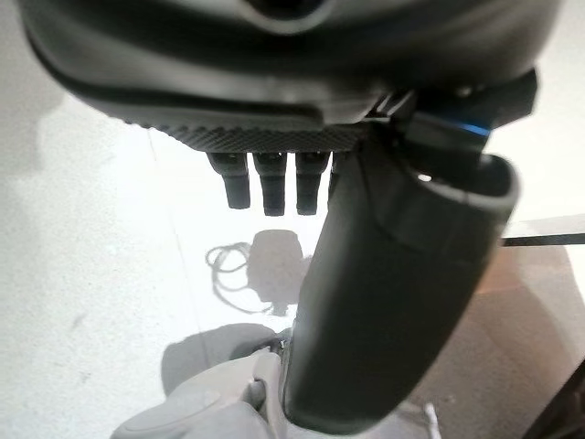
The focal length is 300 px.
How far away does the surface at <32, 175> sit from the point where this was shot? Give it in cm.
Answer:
52.4
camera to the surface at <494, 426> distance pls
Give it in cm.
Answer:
49.2
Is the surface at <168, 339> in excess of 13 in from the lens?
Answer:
Yep.
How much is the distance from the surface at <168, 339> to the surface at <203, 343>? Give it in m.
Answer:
0.055
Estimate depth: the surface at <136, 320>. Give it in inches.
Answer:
19.0
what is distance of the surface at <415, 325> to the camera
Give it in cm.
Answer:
6.9
